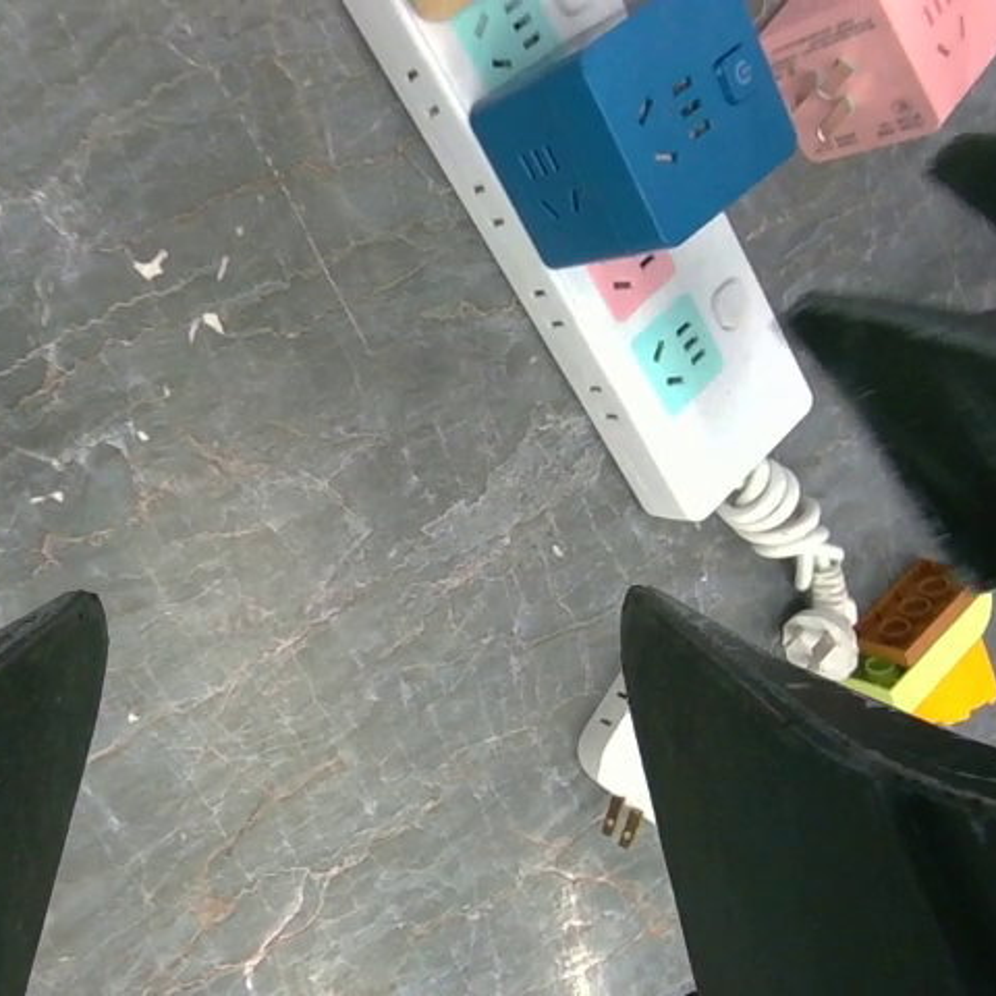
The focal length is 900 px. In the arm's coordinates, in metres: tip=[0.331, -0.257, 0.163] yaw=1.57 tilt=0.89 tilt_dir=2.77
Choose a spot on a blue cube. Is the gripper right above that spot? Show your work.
Blue cube: at (633, 133)
Spot straight below the gripper: (168, 530)
Error right in the image ≈ 0.106 m
Error up in the image ≈ 0.110 m
Image right, in the arm's axes = (cos(yaw), sin(yaw)) = (cos(1.57), sin(1.57)) = (0.001, 1.000)
Image up, in the arm's axes = (-sin(yaw), cos(yaw)) = (-1.000, 0.001)
Move = error right × image right + error up × image up = 0.106 × (0.001, 1.000) + 0.110 × (-1.000, 0.001) = (-0.110, 0.106) m
New position = tip + move = (0.331, -0.257) + (-0.110, 0.106) = (0.221, -0.151) m
Length of the move = √((-0.110)² + 0.106²) = 0.153 m
Lined up (within 0.02 m)? 0.153 ≥ 0.02, so no
